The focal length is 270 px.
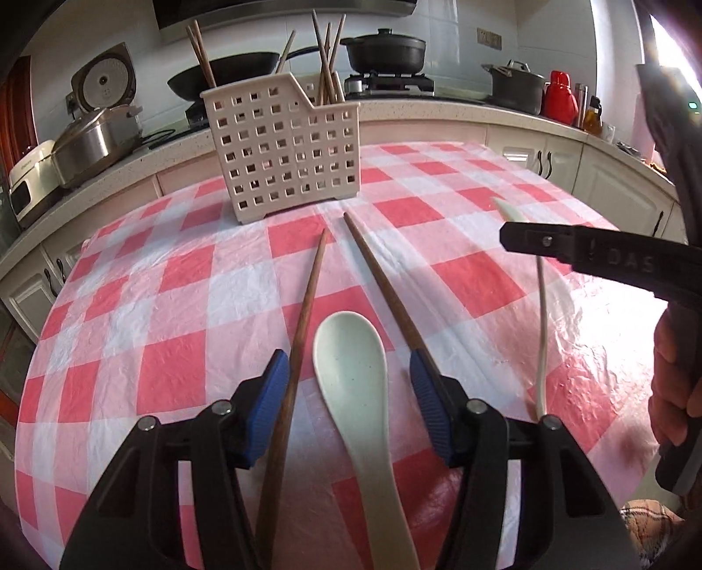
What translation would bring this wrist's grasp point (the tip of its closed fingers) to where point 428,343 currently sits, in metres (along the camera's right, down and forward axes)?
(0.045, -0.004, 0.019)

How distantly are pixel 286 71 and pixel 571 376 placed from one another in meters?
1.104

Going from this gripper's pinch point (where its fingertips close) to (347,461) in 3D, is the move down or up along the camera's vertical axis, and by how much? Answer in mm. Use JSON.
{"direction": "down", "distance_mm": 44}

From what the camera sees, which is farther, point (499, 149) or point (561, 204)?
point (499, 149)

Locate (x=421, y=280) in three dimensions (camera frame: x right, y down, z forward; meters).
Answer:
(0.050, -0.006, 0.187)

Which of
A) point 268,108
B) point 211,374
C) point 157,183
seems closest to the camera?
point 211,374

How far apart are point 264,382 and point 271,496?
0.197 ft

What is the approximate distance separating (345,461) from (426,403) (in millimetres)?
50

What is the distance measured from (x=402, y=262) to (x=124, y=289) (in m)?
0.272

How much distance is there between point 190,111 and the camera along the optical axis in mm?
456

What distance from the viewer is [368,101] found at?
0.400 metres

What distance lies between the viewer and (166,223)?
305 mm

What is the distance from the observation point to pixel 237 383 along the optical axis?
137mm

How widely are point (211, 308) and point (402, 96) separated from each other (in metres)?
0.637

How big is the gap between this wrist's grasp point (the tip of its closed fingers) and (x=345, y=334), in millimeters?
13

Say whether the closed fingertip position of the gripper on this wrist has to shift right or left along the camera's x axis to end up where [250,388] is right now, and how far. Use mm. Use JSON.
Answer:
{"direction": "left", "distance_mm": 34}

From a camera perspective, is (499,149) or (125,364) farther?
(499,149)

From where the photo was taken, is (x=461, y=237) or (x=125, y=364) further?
(x=461, y=237)

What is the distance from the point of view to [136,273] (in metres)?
0.225

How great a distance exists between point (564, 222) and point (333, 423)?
333 millimetres

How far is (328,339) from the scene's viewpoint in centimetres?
13.5

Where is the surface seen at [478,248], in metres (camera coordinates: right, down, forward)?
(0.110, -0.035, 0.214)

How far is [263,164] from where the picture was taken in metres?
0.235

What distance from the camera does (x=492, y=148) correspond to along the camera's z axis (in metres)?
0.571

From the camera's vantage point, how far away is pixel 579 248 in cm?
7.7

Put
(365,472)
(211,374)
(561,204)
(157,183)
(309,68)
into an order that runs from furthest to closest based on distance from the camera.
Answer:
(309,68) → (157,183) → (561,204) → (211,374) → (365,472)

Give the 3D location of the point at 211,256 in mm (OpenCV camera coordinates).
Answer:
(-130, -30, 230)
